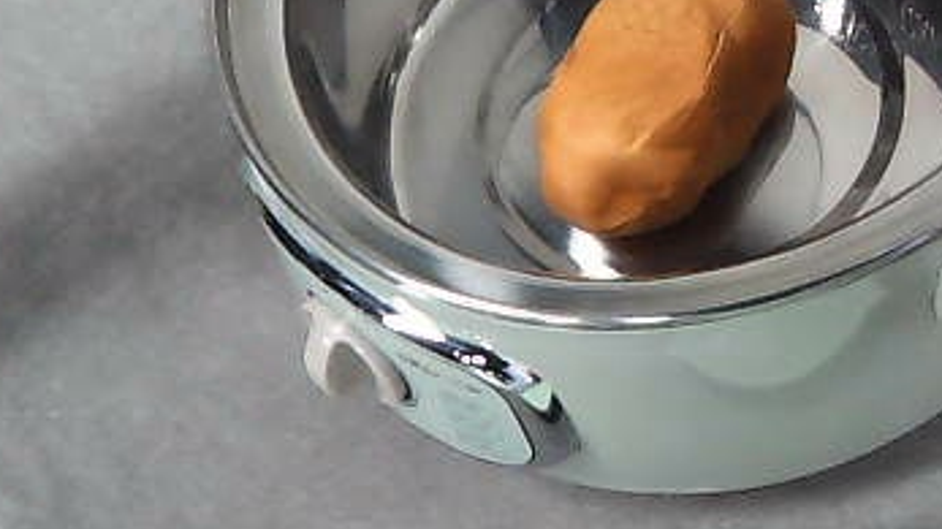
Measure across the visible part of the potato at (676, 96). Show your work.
Actual span ≈ 5.9 cm
Endpoints: (580, 34), (751, 144)
Span in pixels = √((751 − 580)² + (144 − 34)²) = 203 px
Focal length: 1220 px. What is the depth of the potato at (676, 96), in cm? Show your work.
Depth = focal length × actual span ÷ span in pixels = 1220 × 5.9 ÷ 203 = 35.5 cm
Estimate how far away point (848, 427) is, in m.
0.325
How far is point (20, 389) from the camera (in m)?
0.471
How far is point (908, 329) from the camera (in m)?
0.287
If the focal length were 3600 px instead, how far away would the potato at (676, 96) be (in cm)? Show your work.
Depth = focal length × actual span ÷ span in pixels = 3600 × 5.9 ÷ 203 = 104.6 cm
